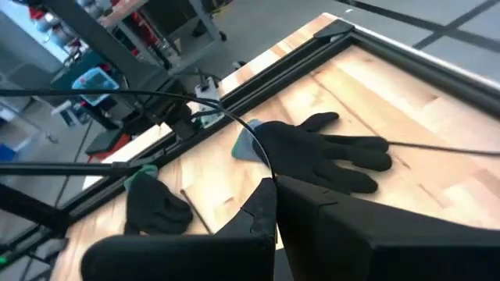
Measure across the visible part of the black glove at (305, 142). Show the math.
Actual size ≈ 19.7 cm
Edge pixels: (256, 128), (389, 167)
Apparent size = sqrt((389 - 256)^2 + (167 - 128)^2) = 139 px
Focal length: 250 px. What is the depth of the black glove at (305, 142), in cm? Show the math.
Depth = focal length * actual size / apparent size = 250 * 19.7 / 139 = 35.4 cm
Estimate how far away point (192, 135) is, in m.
0.51
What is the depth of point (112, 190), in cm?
53.6
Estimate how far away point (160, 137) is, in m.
0.57
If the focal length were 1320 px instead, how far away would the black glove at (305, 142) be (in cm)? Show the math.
Depth = focal length * actual size / apparent size = 1320 * 19.7 / 139 = 187.1 cm
